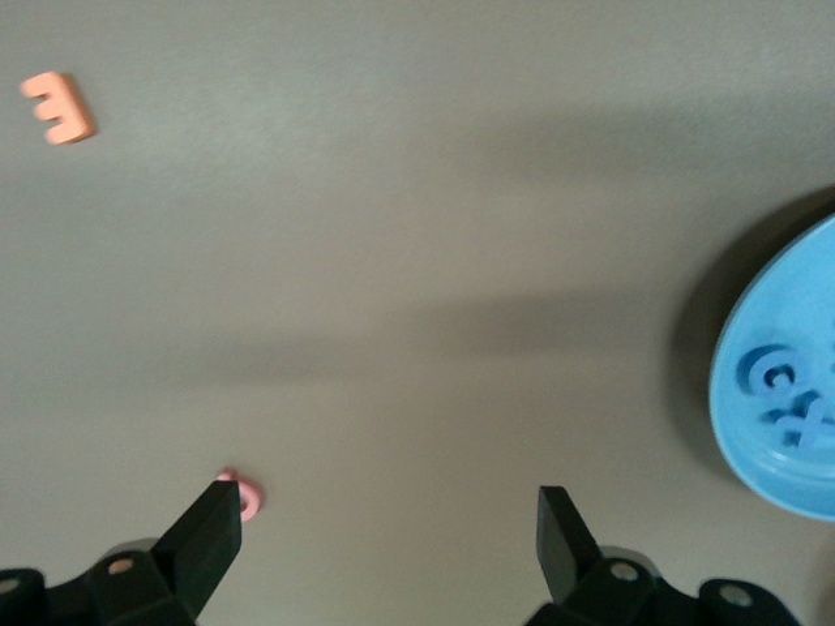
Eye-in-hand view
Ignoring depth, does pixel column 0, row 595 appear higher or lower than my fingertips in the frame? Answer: Lower
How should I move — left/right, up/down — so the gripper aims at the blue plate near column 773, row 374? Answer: Right by 207 millimetres; up by 20 millimetres
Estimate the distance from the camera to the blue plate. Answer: 281 millimetres
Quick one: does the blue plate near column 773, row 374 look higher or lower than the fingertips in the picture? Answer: Higher
